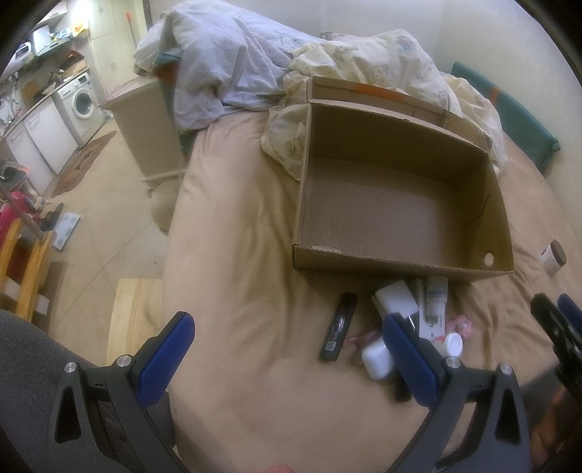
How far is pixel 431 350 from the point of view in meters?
0.069

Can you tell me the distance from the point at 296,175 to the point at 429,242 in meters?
0.226

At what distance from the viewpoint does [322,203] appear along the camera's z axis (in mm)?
302

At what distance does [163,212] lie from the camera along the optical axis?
31.39 inches

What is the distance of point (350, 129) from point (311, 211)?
124 mm

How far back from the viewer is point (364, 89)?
333 millimetres

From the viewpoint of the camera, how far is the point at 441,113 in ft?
1.060

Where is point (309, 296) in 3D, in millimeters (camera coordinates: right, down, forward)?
(23, 55, 251)

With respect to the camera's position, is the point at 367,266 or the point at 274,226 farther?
the point at 274,226

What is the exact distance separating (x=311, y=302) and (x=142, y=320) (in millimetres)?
529

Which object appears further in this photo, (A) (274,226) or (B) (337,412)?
(A) (274,226)

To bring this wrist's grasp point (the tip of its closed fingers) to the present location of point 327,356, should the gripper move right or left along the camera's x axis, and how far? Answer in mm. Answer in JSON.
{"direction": "right", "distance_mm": 42}

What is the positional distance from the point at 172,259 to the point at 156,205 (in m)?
0.677

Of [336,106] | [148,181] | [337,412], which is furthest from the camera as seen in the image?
[148,181]

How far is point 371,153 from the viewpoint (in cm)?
29.3

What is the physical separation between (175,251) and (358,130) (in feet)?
0.976

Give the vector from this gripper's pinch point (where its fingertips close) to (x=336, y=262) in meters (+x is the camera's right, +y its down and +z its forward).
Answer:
(0.047, -0.022, 0.084)

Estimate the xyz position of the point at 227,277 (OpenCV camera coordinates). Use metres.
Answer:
(-0.074, 0.034, 0.263)

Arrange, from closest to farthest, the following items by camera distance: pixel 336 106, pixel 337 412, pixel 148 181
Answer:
1. pixel 337 412
2. pixel 336 106
3. pixel 148 181

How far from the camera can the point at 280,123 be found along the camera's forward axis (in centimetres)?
36.4

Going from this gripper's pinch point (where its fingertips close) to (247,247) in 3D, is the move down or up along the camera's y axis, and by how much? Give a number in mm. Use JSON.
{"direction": "up", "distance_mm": 37}

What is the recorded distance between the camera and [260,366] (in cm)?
21.0

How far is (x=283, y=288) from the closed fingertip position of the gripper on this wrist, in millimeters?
123

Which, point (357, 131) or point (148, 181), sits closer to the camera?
point (357, 131)

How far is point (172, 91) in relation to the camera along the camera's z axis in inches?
13.36

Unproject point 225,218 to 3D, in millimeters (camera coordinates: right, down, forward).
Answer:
(-90, -44, 310)

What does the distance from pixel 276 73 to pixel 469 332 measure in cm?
68.7
